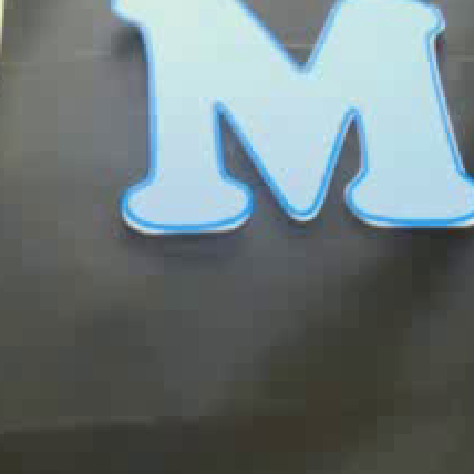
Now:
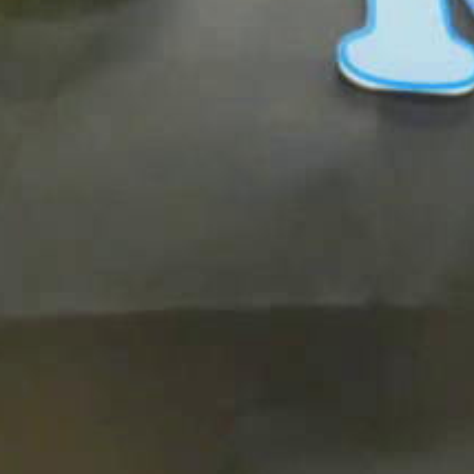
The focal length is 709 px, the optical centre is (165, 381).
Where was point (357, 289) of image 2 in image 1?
[150, 403]
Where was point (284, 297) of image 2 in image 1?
[88, 415]
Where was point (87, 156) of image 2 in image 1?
out of view
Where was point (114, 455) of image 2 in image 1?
out of view
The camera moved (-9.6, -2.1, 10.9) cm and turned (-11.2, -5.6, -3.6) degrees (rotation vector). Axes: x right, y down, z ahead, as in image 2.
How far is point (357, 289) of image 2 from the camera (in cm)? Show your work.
Same point in image 1: (150, 403)
Lens distortion: too large to triangulate
Estimated depth ~ 53.0 cm
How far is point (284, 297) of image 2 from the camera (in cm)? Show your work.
Same point in image 1: (88, 415)
Lens distortion: too large to triangulate
Estimated depth ~ 53.5 cm
